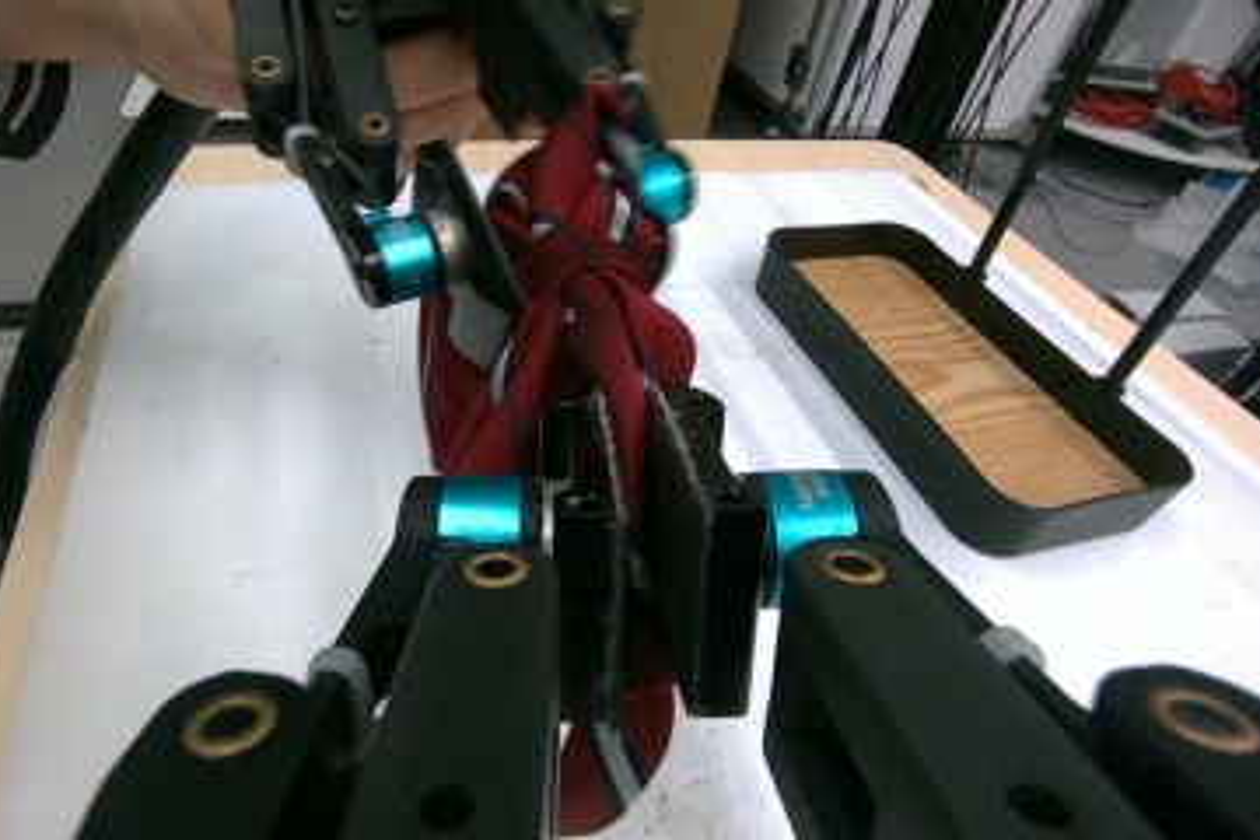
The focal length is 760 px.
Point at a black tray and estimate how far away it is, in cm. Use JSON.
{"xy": [995, 523], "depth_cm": 28.1}
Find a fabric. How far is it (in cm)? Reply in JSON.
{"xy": [593, 337], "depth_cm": 10.4}
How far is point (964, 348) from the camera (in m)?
0.377
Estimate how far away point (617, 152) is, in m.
0.149
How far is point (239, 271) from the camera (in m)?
0.381
